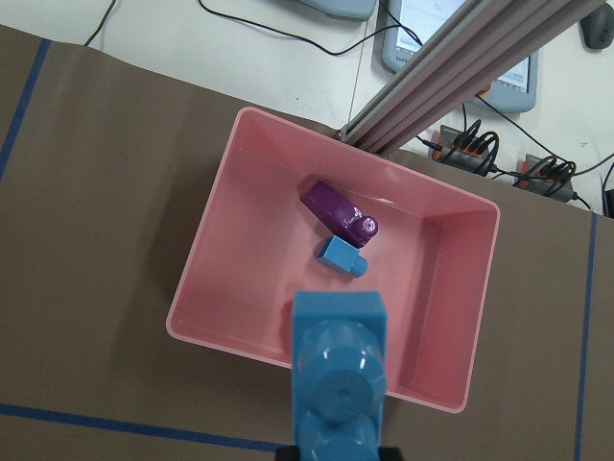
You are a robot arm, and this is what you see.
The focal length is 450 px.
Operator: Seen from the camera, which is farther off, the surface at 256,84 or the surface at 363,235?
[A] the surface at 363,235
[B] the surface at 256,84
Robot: [B] the surface at 256,84
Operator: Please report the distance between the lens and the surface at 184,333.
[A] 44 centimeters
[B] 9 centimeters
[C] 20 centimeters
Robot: [A] 44 centimeters
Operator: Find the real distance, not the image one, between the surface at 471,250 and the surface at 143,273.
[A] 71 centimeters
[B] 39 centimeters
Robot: [B] 39 centimeters
